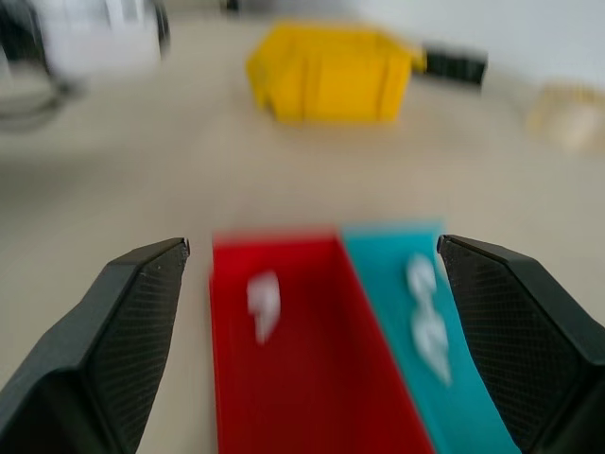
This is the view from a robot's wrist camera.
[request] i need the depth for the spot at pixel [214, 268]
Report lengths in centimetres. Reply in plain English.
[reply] The spot at pixel [214, 268] is at a depth of 22.9 centimetres.
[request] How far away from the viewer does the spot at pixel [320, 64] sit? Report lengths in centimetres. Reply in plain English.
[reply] The spot at pixel [320, 64] is at a depth of 37.7 centimetres.
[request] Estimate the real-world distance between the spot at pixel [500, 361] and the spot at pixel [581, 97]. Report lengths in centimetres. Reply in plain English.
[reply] The Euclidean distance from the spot at pixel [500, 361] to the spot at pixel [581, 97] measures 53.5 centimetres.
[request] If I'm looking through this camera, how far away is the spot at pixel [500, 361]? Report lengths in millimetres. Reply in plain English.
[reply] Looking through the camera, the spot at pixel [500, 361] is about 74 millimetres away.
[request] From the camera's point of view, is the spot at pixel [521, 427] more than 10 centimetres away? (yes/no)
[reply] no
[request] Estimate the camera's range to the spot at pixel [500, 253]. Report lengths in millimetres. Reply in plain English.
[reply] In camera coordinates, the spot at pixel [500, 253] has a depth of 78 millimetres.
